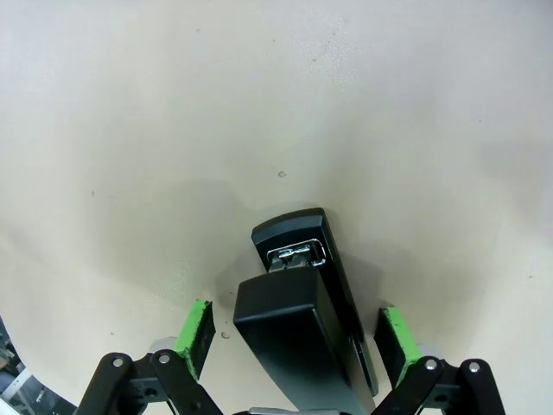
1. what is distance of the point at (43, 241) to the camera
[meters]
0.197 meters
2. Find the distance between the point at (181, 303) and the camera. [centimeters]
17.1 centimeters
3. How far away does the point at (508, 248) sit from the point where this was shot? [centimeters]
10.9 centimeters
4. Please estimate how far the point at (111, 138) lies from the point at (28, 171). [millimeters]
98 millimeters
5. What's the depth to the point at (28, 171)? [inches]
7.0 inches
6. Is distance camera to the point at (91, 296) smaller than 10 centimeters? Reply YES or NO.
NO
